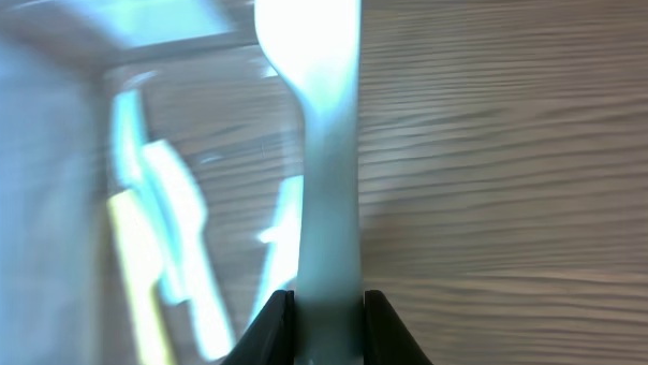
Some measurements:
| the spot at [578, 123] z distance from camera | 24.4cm |
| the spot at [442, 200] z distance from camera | 25.6cm |
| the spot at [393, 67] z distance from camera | 26.3cm |
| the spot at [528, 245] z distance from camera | 24.7cm |
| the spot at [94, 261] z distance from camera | 29.1cm |
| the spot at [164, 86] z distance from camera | 28.6cm |
